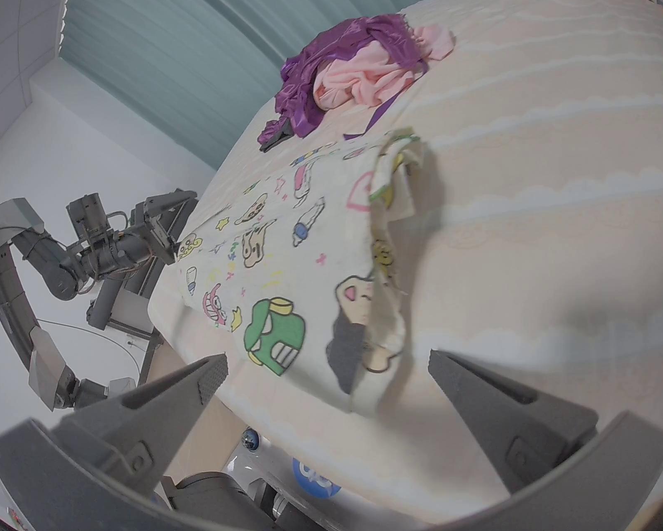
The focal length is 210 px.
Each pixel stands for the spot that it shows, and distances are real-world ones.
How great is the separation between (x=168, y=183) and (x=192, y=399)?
101.43 inches

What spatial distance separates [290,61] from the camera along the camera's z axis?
0.349m

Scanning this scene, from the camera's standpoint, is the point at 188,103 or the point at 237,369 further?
the point at 188,103

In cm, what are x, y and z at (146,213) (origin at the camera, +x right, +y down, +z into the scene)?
(-24.7, -6.6, 22.3)

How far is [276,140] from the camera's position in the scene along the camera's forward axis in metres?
0.429

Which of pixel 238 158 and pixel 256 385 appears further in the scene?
pixel 238 158

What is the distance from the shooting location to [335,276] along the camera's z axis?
10.7 cm

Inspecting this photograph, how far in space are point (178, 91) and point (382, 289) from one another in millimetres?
2394

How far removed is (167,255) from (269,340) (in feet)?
0.875

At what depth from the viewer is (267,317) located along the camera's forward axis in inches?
5.09

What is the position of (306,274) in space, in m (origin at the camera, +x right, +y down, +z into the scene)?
(-0.014, 0.005, 0.121)

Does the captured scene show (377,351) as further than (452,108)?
No

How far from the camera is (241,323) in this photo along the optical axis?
14.6 cm

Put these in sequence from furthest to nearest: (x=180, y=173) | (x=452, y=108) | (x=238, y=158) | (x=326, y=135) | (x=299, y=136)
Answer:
(x=180, y=173), (x=238, y=158), (x=299, y=136), (x=326, y=135), (x=452, y=108)

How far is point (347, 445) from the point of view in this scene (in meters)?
0.101

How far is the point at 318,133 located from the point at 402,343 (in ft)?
1.090

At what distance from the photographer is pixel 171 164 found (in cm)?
178.2

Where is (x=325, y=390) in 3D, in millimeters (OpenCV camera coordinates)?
(-2, 62, 99)

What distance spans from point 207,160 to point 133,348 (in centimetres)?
224.8

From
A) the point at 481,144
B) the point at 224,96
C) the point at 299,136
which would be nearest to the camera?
the point at 481,144

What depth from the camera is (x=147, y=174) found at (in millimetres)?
1649

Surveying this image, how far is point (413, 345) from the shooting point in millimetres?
105

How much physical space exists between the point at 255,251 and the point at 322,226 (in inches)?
2.85
